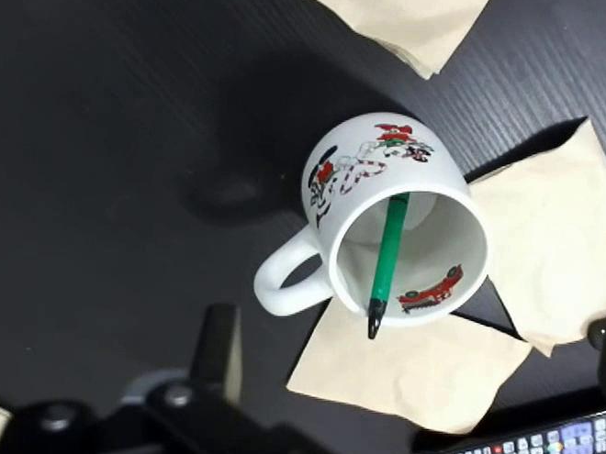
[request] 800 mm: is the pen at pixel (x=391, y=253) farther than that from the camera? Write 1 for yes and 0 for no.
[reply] 0
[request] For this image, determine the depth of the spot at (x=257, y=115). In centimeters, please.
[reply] The camera is 42.2 cm from the spot at (x=257, y=115).
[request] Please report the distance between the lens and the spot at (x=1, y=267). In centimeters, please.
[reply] 45.1 cm.
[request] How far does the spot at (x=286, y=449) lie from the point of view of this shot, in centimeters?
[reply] Around 9.2 cm.
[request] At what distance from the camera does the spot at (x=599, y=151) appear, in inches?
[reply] I'd estimate 17.9 in.
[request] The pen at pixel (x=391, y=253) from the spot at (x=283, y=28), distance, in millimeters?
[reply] Estimated: 146 mm.
